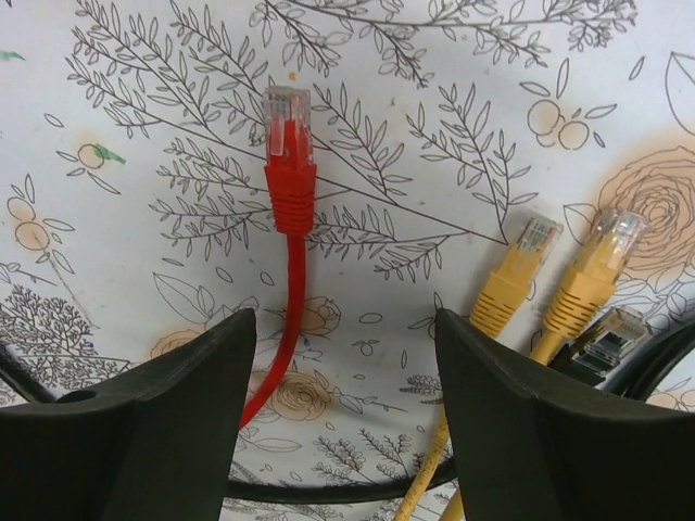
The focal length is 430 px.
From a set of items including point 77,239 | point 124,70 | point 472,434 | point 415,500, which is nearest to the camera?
point 472,434

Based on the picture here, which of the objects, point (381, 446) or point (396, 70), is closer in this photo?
point (396, 70)

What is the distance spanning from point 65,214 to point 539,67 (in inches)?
6.20

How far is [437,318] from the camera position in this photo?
0.491ft

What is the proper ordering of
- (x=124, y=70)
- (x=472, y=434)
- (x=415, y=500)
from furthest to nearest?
1. (x=415, y=500)
2. (x=124, y=70)
3. (x=472, y=434)

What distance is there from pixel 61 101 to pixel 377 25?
3.89 inches

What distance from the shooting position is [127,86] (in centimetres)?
12.6

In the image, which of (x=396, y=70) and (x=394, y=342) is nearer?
(x=396, y=70)

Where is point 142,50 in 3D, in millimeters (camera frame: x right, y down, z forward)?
(-59, -62, 122)

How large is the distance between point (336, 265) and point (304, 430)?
0.079 m

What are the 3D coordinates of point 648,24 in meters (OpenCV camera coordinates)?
(0.077, -0.062, 0.108)

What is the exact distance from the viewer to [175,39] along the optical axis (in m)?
0.120

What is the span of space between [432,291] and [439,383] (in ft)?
0.133

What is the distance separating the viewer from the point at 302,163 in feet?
0.396

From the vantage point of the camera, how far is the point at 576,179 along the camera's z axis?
126mm

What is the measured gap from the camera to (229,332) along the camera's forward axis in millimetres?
119

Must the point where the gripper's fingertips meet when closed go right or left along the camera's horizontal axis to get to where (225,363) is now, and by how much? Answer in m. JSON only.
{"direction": "left", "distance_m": 0.032}

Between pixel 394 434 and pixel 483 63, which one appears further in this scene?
pixel 394 434

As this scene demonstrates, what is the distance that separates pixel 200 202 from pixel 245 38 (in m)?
0.052

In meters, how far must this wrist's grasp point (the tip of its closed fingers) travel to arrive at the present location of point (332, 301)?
0.008

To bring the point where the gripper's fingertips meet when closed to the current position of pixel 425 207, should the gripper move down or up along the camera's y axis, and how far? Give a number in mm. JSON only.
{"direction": "up", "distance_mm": 37}

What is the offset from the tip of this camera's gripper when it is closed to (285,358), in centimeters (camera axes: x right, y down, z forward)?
(-2.2, 1.6, 1.3)

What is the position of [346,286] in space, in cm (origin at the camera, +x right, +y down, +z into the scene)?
(0.0, 0.7, 14.9)

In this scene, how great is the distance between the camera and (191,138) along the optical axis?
132 mm

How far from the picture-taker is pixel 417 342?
15.6cm

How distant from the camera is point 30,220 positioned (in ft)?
0.489

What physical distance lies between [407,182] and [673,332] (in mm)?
106
